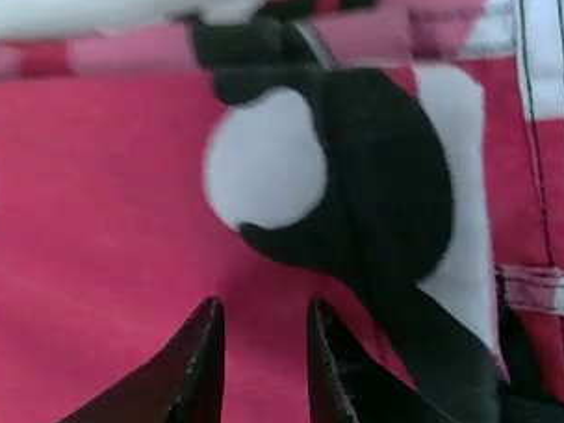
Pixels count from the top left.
Note to self: check how much farther the point at (71, 13) is from the camera than the point at (429, 56). Give it in meters.
=> 0.063m.
Estimate depth: the point at (201, 240). Give it in meters.
=> 0.149m.
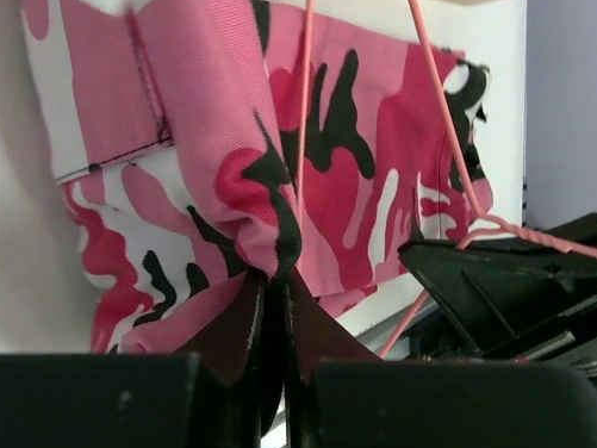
Note to self: check how much farther the point at (594, 306) is from the camera than the point at (101, 25). Give it in meters.
=> 0.100m.
Estimate depth: the point at (433, 17). Give it in meters.
=> 0.461m.
